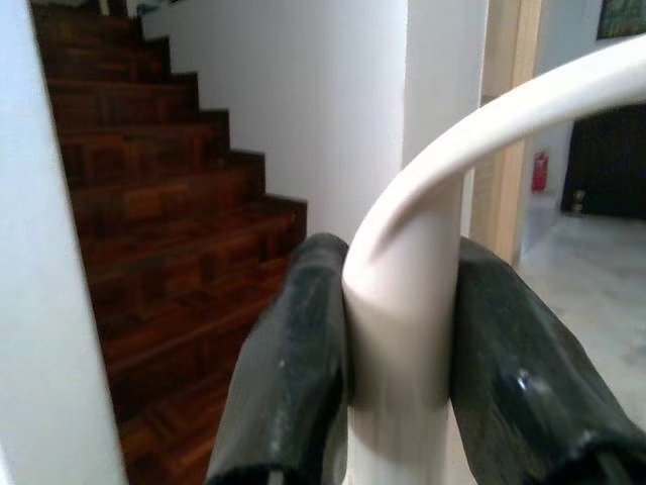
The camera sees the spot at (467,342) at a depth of 6.4cm.
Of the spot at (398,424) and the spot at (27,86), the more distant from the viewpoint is the spot at (27,86).
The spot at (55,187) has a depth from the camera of 54.3cm.
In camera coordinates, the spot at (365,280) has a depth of 6.5cm.
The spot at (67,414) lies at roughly 60.1cm from the camera.
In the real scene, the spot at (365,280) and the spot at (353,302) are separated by 0.5cm, point to point.
